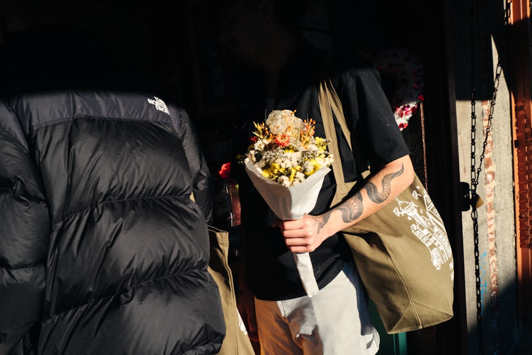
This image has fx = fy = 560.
What's the distance from my viewpoint to the bouquet of flowers at (289, 172)?
About 139 cm from the camera.
What's the distance from my viewpoint to the black t-shirt at (366, 136)?
About 148 cm from the camera.
What's the distance from my viewpoint to the tote bag strap over shoulder at (331, 133)?
About 152 cm from the camera.
